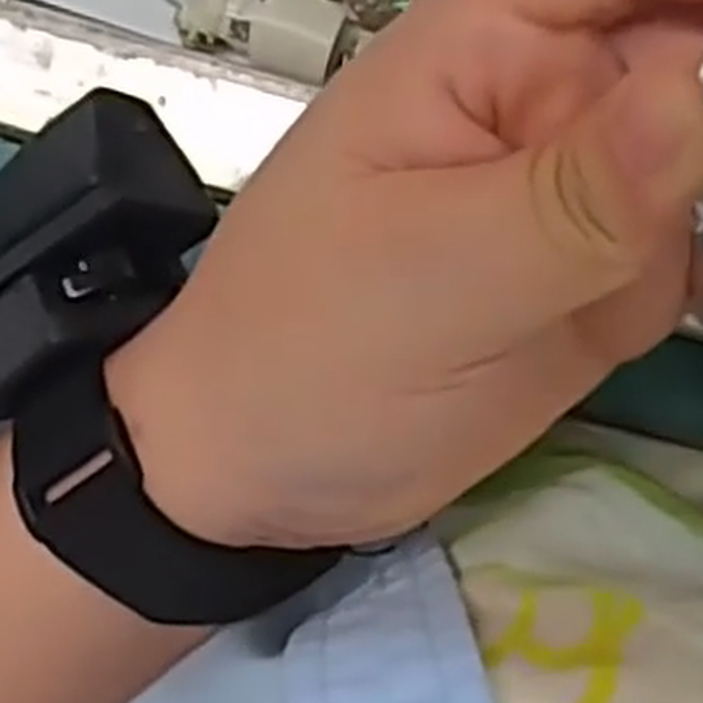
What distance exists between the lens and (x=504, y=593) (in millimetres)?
209

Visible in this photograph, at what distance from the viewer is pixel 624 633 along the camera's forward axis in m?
0.201

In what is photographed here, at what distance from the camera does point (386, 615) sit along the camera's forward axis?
0.675 feet

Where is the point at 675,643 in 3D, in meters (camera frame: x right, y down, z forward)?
(0.052, 0.047, 0.199)

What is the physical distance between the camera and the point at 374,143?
177 millimetres

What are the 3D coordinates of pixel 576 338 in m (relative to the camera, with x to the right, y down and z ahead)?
(0.038, -0.002, 0.207)

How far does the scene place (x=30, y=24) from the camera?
289 millimetres

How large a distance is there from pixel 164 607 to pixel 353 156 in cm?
9.1

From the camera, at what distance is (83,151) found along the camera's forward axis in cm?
21.2

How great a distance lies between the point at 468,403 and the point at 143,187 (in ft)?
0.247

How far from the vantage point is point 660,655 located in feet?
0.643

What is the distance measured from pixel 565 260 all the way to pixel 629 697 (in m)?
0.067

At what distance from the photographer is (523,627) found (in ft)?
0.654

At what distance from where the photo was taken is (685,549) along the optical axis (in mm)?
251

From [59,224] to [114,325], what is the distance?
0.020 m

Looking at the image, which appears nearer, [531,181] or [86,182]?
[531,181]

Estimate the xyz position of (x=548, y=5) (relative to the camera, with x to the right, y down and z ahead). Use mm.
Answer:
(27, -48, 168)

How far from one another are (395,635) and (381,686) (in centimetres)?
1.4
